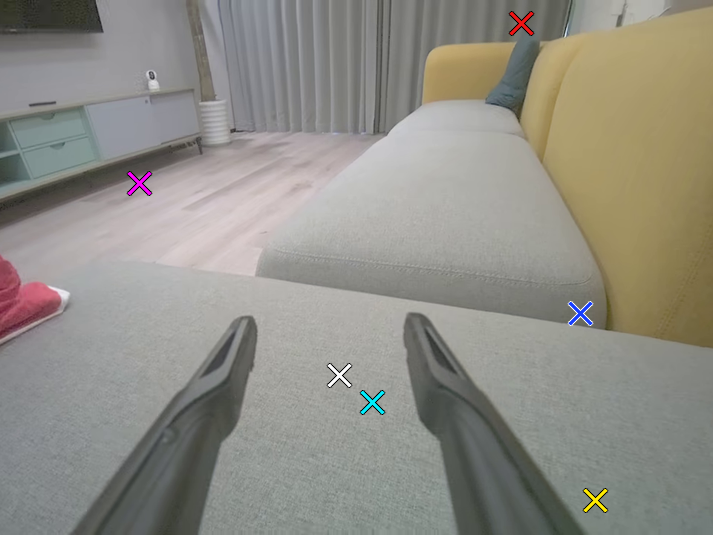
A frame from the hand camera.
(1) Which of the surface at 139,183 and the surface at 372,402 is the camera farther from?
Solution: surface at 139,183
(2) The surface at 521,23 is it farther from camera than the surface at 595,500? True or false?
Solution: True
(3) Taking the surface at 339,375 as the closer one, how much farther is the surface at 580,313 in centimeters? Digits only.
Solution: 24.0
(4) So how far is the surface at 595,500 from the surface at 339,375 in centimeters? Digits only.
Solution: 18.2
